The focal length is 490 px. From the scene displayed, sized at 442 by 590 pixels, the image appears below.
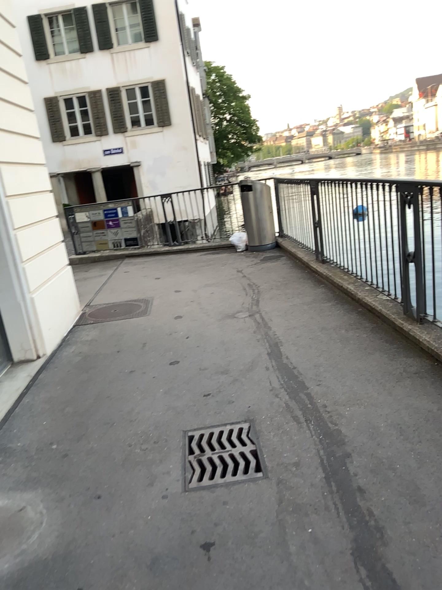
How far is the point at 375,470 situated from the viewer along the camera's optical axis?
2.21 meters

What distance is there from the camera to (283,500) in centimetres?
212

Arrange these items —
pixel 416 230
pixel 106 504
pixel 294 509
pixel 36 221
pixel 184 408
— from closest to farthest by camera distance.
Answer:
pixel 294 509, pixel 106 504, pixel 184 408, pixel 416 230, pixel 36 221

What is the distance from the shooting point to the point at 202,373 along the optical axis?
3.56 metres

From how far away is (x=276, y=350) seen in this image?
12.5 feet

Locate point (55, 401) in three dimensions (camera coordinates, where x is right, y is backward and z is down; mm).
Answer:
(-1147, -3373, 741)

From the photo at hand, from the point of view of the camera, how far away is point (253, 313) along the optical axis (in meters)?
4.76

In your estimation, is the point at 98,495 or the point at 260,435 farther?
the point at 260,435

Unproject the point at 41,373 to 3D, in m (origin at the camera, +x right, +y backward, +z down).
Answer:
(-1.44, -3.91, 0.64)

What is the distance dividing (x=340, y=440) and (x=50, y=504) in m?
1.44

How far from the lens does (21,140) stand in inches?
172

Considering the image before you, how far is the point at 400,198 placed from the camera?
3.43 meters

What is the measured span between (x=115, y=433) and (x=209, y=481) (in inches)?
30.9

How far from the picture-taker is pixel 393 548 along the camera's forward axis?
1.77 metres

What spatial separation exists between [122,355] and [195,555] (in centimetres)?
239

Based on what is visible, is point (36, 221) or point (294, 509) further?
point (36, 221)

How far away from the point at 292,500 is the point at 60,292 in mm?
3564

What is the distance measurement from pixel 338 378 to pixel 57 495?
70.3 inches

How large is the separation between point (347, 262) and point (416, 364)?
1.96m

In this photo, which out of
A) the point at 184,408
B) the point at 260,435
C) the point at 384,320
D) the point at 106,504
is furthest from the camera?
the point at 384,320

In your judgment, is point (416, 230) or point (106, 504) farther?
point (416, 230)

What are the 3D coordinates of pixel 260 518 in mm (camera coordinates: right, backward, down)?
(159, -2031, 932)

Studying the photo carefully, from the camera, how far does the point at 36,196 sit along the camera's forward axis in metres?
4.73
